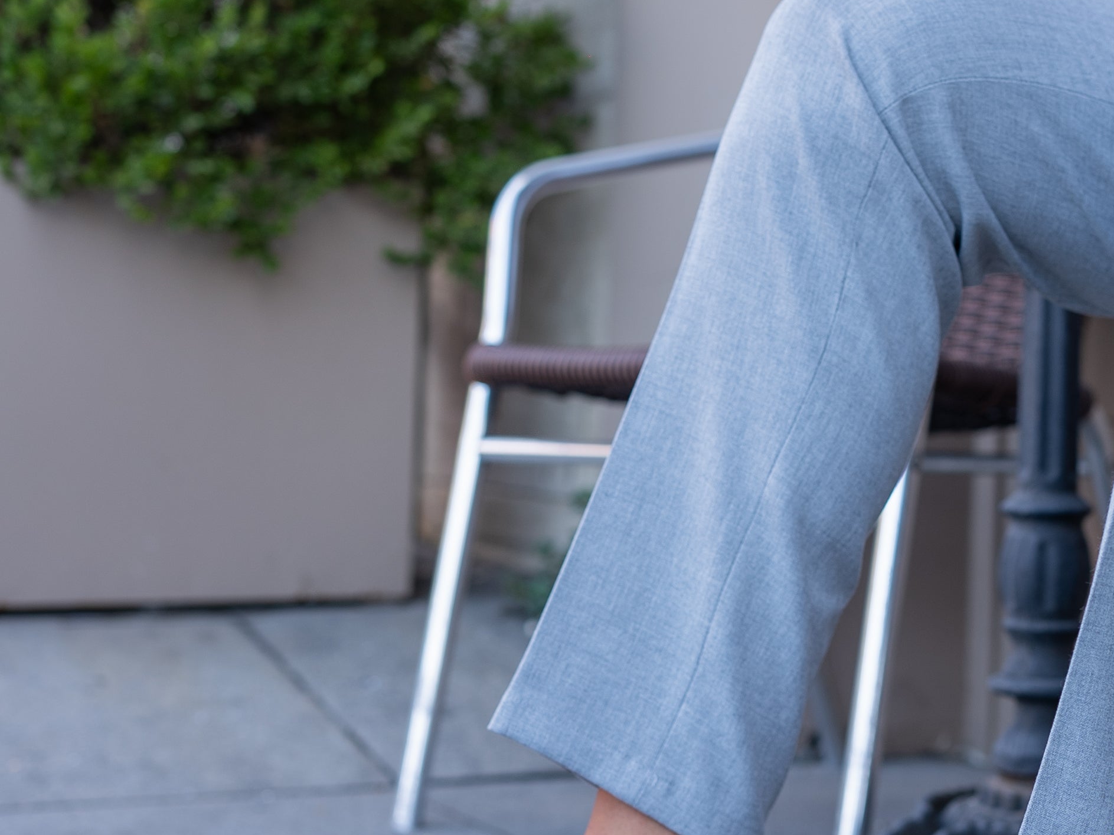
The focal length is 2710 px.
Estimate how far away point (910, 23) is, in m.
1.45
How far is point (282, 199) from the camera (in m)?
3.10
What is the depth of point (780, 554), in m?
1.40
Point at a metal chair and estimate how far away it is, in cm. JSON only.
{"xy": [611, 382], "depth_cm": 204.6}
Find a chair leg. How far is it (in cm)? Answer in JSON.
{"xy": [444, 609], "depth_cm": 228.5}
